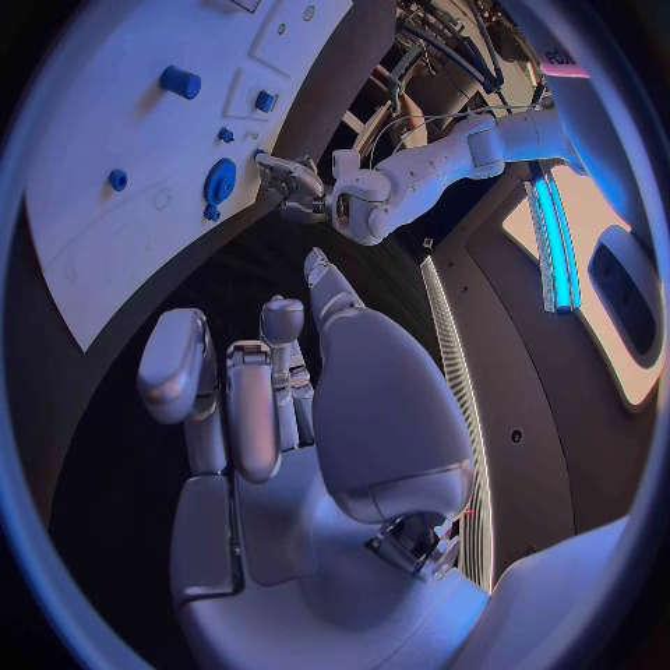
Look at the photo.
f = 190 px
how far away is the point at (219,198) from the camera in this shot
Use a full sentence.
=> The point at (219,198) is at a depth of 22.2 centimetres.
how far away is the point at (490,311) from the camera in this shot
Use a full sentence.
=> The point at (490,311) is at a depth of 134.8 centimetres.
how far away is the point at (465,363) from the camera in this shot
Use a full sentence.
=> The point at (465,363) is at a depth of 139.7 centimetres.
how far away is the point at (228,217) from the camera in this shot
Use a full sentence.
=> The point at (228,217) is at a depth of 30.9 centimetres.
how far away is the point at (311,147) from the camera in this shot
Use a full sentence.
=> The point at (311,147) is at a depth of 47.1 centimetres.
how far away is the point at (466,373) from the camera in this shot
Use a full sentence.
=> The point at (466,373) is at a depth of 134.5 centimetres.
